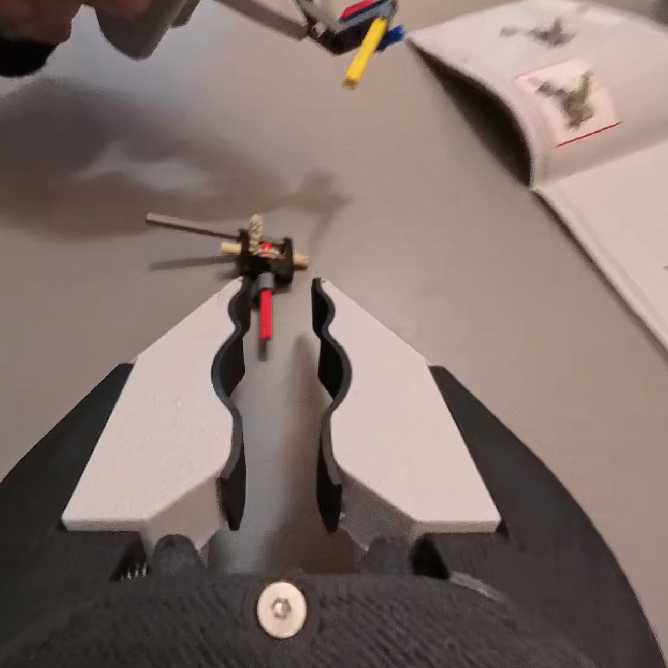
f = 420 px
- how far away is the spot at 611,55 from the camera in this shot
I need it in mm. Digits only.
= 224
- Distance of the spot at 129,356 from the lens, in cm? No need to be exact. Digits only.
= 17
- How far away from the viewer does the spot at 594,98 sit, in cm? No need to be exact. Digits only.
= 21
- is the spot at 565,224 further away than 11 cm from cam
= Yep.
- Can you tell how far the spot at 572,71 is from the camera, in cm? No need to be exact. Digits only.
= 22
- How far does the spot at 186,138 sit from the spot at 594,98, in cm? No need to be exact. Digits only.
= 20
